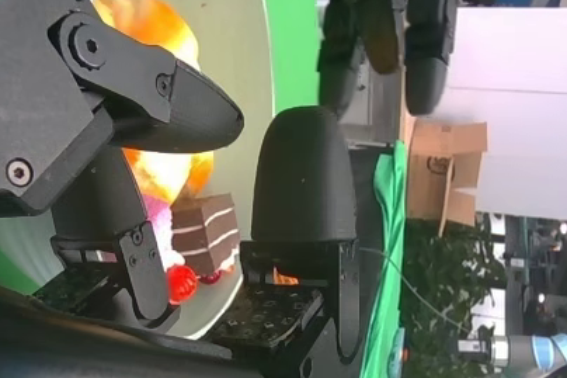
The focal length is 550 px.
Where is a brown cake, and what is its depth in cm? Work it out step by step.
Location: (205, 224)
Endpoints: (199, 198), (211, 274)
Apparent span = √((211 - 199)² + (274 - 198)²) = 77 px
Physical span ≈ 4.1 cm
Depth = focal length × physical span / apparent span = 550 × 4.1 / 77 = 29.3 cm
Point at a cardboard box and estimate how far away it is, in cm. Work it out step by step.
Location: (445, 153)
Endpoints: (441, 234), (448, 124)
Apparent span = √((448 - 441)² + (234 - 124)²) = 110 px
Physical span ≈ 53.8 cm
Depth = focal length × physical span / apparent span = 550 × 53.8 / 110 = 269.0 cm
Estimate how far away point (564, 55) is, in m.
2.37
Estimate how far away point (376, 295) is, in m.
1.16
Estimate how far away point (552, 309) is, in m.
5.94
